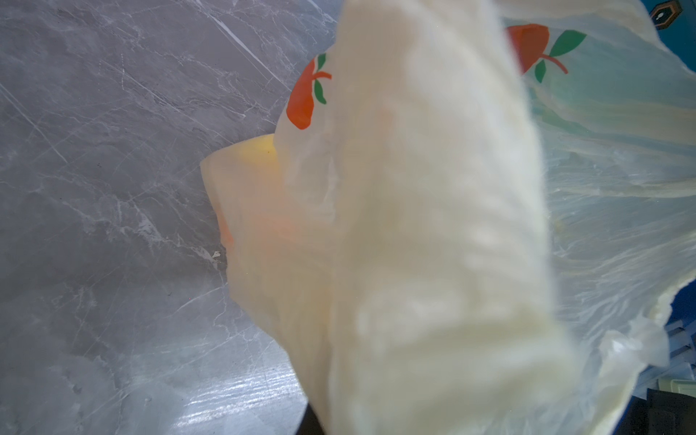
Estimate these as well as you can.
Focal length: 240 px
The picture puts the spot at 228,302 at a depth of 9.8 inches.
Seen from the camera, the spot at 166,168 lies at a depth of 10.1 inches.
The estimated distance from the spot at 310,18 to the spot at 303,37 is 1.3 inches.
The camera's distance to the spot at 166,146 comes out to 10.2 inches.
